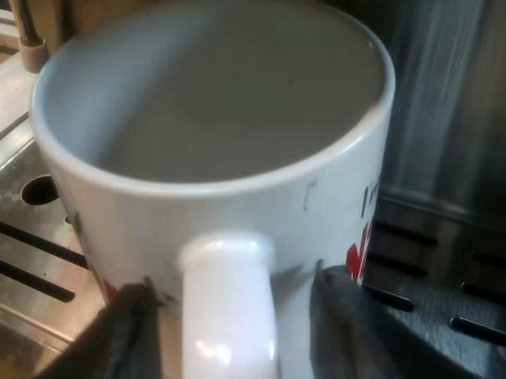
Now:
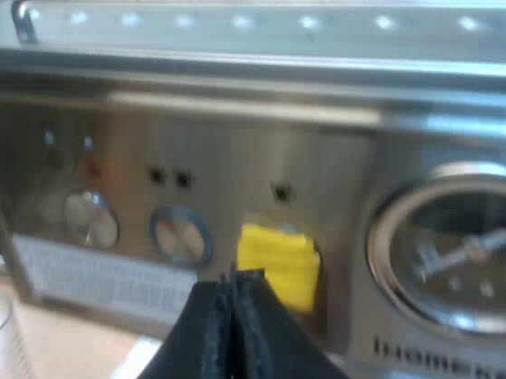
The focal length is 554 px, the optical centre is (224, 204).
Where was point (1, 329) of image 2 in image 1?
out of view
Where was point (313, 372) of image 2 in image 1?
on the gripper
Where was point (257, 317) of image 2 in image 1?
on the gripper
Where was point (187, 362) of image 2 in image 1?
on the gripper
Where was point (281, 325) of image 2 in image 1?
on the gripper
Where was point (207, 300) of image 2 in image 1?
on the gripper
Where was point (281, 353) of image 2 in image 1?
on the gripper
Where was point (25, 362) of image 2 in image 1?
out of view
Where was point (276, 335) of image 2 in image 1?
on the gripper
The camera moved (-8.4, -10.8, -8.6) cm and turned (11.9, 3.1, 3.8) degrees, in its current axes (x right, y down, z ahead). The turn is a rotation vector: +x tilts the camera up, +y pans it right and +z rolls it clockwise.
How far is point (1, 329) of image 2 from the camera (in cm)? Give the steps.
In image 1: out of view, so can't triangulate
Depth by eye ≈ 36.7 cm
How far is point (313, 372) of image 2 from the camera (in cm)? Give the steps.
In image 1: it moves with the camera, so can't triangulate
Depth by eye ≈ 8.0 cm
